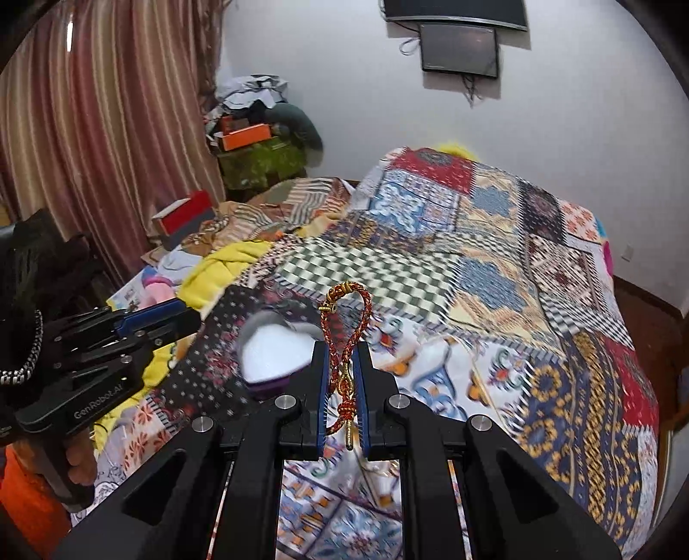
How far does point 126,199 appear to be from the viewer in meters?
1.199

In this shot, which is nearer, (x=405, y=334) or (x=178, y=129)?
(x=405, y=334)

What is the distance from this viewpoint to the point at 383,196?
2.005 feet

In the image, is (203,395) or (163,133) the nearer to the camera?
(203,395)

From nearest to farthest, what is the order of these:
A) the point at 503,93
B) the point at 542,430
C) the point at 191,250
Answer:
the point at 542,430 → the point at 191,250 → the point at 503,93

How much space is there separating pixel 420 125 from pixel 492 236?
1.066 metres

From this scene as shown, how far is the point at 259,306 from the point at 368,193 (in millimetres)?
436

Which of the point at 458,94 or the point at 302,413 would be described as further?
the point at 458,94

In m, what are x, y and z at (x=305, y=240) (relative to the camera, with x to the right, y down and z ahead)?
(-0.052, -0.079, 0.460)

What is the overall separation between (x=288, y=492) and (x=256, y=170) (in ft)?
5.291

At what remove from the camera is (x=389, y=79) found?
3.710 feet

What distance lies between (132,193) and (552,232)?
2018 mm

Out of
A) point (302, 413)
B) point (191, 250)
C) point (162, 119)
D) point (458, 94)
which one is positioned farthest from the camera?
point (162, 119)

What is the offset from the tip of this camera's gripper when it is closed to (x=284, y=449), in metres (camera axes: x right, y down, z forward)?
(-0.015, 0.008, -0.068)

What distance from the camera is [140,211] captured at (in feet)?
4.315

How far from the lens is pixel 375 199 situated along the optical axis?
0.613 m

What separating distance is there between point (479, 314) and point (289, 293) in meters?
0.256

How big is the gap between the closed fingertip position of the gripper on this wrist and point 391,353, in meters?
0.169

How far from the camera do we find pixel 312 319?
0.341m

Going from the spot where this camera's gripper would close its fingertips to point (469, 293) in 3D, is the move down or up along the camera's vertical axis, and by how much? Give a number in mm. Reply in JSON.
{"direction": "up", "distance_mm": 26}

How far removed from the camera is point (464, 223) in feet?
1.848

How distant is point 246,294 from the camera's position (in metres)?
0.385

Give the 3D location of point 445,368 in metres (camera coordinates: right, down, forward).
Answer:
(0.114, 0.086, 0.250)

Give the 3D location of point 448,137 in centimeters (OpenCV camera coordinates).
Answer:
(61.8, -81.1, 120.2)

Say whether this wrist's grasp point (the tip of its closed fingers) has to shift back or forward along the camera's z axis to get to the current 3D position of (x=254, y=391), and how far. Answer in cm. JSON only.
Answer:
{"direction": "forward", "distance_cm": 11.0}

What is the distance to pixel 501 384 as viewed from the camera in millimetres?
227

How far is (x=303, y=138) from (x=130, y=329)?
67.55 inches
